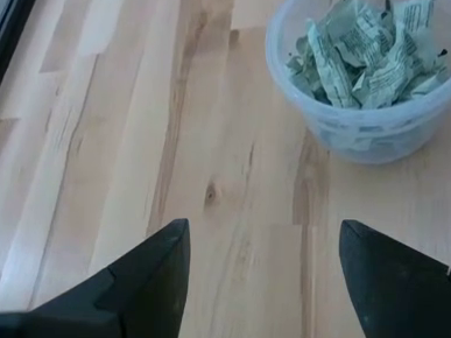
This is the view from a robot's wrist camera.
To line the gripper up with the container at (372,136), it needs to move 6cm to the right.
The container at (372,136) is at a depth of 19cm.
